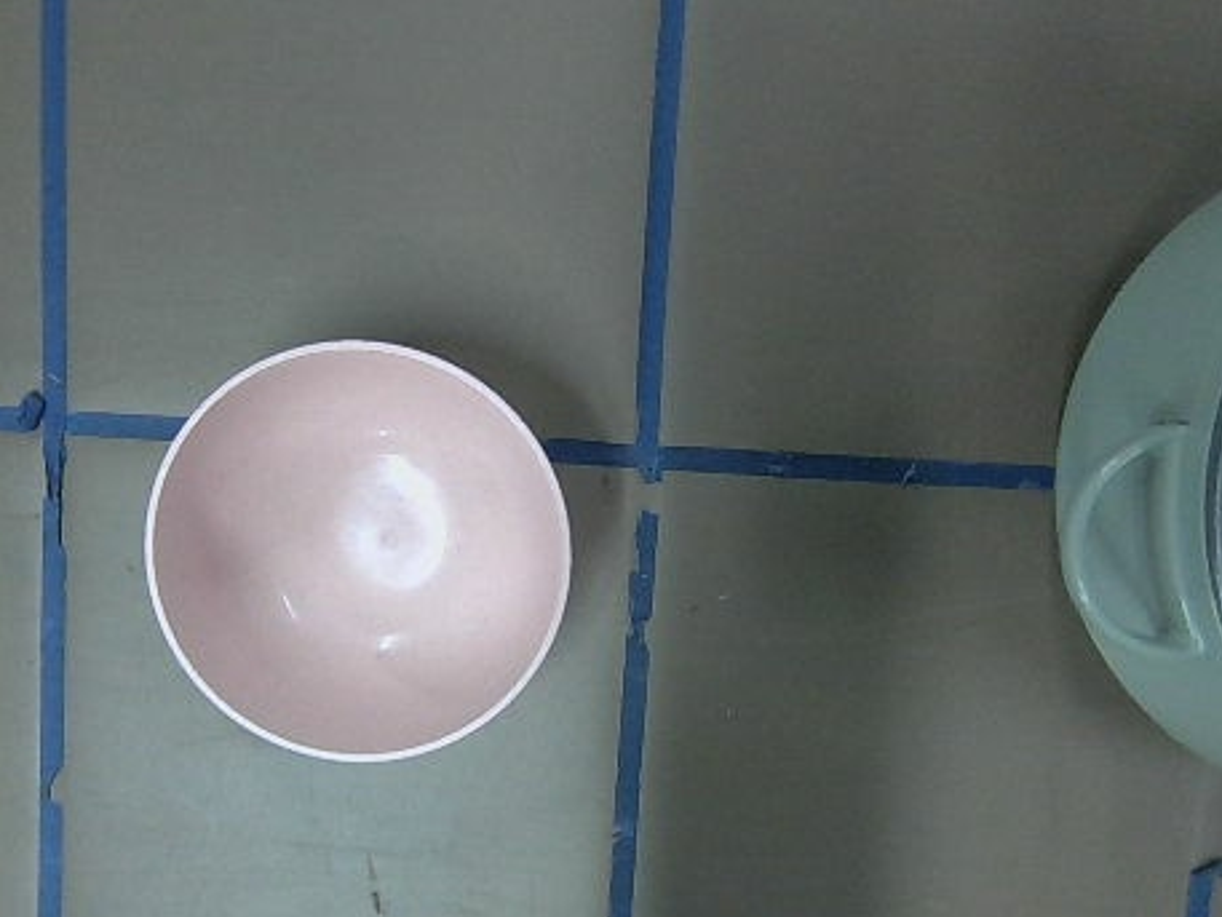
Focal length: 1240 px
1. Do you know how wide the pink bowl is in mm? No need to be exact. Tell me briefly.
Probably around 149 mm.
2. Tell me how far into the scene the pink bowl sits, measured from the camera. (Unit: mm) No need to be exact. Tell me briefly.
Roughly 495 mm.
